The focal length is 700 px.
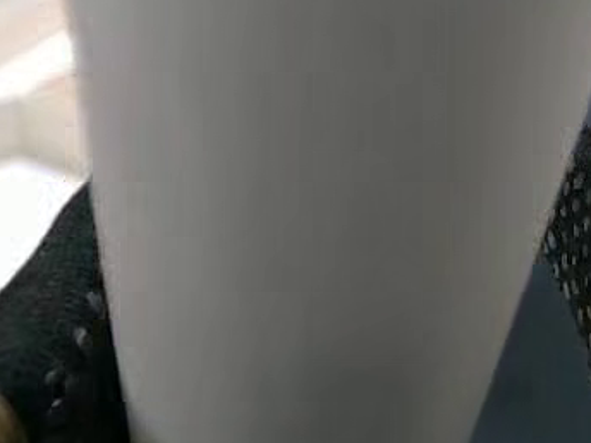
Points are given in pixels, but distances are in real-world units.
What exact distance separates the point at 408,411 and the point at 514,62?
0.031 metres

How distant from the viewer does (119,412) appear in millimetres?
67

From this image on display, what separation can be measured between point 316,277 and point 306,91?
14 mm

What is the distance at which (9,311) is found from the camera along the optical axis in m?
0.064

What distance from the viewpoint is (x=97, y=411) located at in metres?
0.064

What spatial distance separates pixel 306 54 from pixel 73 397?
1.38 inches

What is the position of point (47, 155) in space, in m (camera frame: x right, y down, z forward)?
(-0.127, -0.034, 0.357)

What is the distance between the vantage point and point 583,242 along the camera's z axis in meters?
0.080

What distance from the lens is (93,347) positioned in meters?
0.064

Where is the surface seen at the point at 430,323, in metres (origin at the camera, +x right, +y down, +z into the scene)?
(0.011, 0.008, 0.058)

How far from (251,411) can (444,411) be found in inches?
0.71

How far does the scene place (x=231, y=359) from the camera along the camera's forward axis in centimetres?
5.8

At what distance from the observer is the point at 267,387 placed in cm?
5.9

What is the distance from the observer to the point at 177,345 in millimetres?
59

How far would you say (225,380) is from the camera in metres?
0.059

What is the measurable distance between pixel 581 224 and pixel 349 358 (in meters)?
0.039

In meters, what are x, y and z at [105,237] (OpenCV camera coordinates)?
(-0.016, 0.001, 0.059)

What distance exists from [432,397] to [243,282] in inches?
0.81
